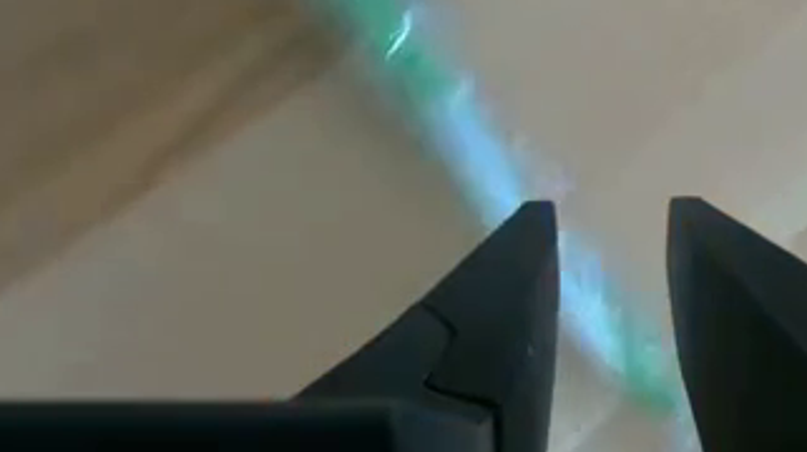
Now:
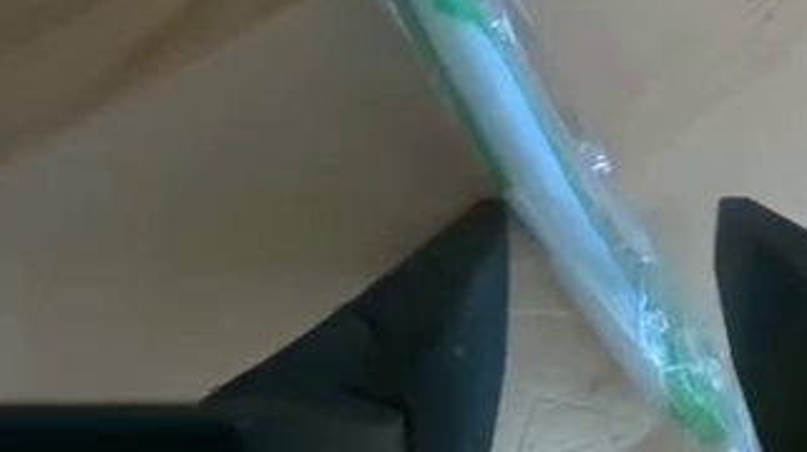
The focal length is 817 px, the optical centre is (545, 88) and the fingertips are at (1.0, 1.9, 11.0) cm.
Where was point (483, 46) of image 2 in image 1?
[458, 111]
